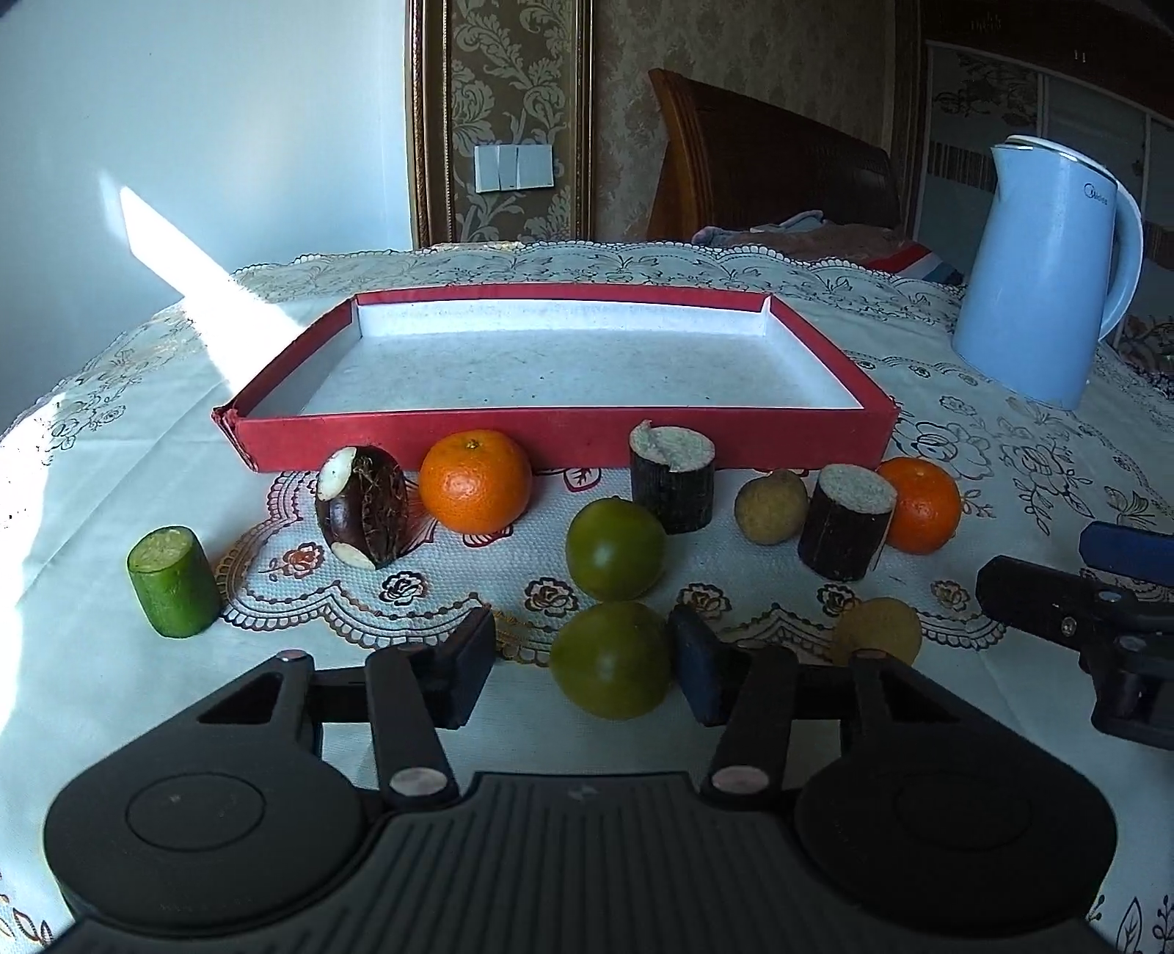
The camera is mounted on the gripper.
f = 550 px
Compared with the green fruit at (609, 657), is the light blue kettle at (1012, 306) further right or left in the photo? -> right
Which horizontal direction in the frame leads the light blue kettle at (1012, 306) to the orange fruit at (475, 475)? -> left
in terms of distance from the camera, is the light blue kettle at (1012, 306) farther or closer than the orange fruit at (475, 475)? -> farther
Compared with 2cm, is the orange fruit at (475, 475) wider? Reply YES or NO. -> YES
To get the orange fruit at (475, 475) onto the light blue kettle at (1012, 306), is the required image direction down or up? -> up
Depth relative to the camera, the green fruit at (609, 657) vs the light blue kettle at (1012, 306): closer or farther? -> closer
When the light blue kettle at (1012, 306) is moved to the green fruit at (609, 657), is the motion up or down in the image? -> down
